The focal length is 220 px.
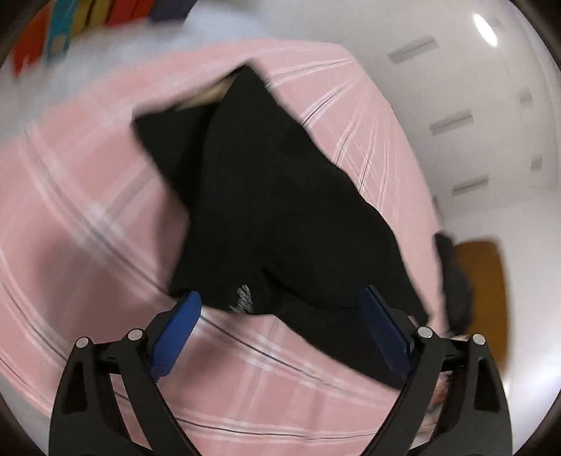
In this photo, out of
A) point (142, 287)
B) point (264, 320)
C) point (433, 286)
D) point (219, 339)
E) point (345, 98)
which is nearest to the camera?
point (142, 287)

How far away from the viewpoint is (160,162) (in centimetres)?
12.3

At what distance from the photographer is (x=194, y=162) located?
0.461ft

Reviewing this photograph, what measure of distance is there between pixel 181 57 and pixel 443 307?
1547 mm

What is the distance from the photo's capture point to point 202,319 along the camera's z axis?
122mm

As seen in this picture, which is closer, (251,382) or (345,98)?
(251,382)

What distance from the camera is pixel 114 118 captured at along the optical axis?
9.8 cm

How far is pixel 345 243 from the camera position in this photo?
237 mm

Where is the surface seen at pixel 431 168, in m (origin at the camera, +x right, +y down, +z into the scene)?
(1.687, -0.661, 1.927)

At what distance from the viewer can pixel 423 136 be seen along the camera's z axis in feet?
5.649

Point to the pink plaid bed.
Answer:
[87, 218]

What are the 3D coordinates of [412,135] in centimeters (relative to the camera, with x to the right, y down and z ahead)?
(136.6, -95.1, 177.9)

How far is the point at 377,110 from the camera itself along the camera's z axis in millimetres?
635

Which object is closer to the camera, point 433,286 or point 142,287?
point 142,287

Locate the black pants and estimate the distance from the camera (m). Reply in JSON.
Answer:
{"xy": [266, 210], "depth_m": 0.170}

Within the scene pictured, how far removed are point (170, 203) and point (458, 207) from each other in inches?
119.34

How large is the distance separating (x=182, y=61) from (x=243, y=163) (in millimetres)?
126

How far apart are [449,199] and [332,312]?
2778 millimetres

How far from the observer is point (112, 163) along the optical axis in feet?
0.322
